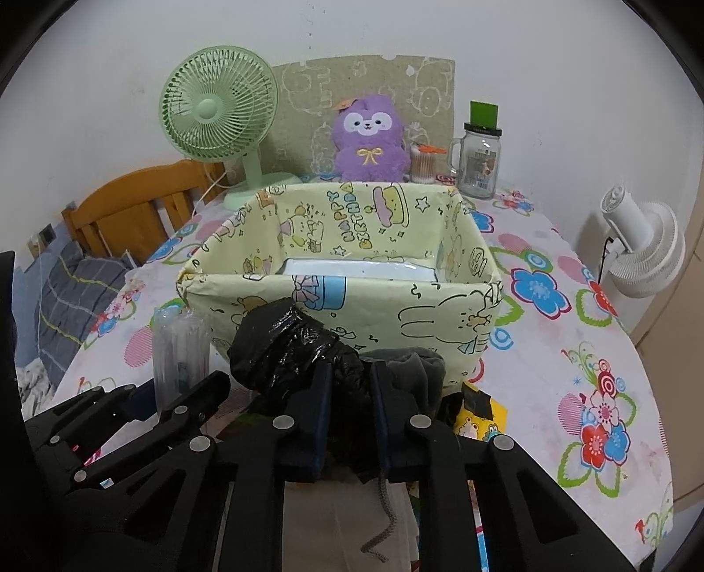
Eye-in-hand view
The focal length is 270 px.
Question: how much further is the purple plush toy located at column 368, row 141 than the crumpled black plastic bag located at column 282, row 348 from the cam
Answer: 29.6 centimetres.

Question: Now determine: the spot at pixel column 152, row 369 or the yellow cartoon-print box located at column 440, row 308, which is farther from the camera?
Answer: The spot at pixel column 152, row 369.

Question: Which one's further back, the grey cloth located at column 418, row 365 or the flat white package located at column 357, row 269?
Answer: The flat white package.

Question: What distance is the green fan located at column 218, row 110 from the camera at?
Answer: 30.1 centimetres.

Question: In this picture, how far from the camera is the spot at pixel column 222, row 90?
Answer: 28.1 centimetres.

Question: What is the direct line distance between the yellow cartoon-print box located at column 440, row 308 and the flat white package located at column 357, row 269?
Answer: 15.6 centimetres.

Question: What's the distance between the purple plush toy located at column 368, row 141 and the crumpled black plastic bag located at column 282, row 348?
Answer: 43.1 centimetres.

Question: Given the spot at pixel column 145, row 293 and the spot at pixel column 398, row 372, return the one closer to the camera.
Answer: The spot at pixel column 398, row 372.

